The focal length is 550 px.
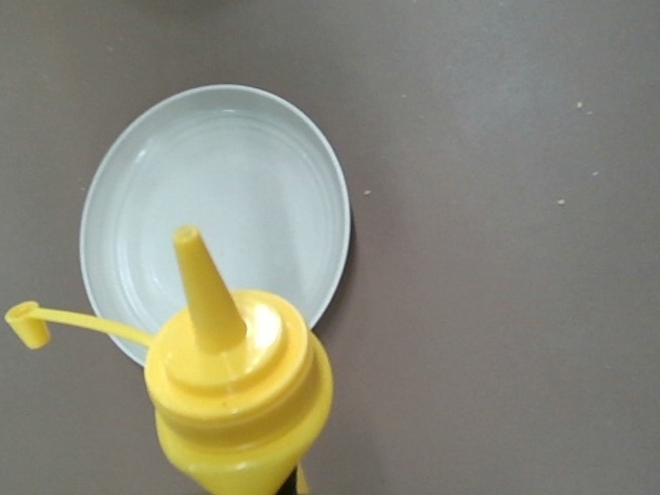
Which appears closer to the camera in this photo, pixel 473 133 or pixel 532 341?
pixel 532 341

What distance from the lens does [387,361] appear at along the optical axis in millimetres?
340

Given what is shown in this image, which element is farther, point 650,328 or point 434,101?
point 434,101

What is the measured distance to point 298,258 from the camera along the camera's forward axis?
0.361 metres

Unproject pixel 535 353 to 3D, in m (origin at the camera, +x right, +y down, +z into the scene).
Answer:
(0.117, 0.060, 0.318)

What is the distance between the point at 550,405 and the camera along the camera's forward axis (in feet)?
1.020

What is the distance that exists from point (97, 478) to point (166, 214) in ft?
0.651

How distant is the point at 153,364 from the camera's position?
12.1 centimetres

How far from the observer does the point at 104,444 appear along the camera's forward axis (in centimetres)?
38.7

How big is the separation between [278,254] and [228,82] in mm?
138

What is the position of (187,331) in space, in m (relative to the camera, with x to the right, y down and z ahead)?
(-0.032, 0.019, 0.123)

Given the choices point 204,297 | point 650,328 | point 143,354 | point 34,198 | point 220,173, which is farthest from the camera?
point 34,198

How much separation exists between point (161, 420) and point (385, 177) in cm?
26.3

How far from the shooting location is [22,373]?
0.418 metres

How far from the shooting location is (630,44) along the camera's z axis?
0.331m

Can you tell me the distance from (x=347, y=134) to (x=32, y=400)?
31.3cm

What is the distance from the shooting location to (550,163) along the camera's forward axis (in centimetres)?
33.3

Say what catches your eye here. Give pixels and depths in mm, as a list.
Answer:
- bottle (235, 385): 114 mm
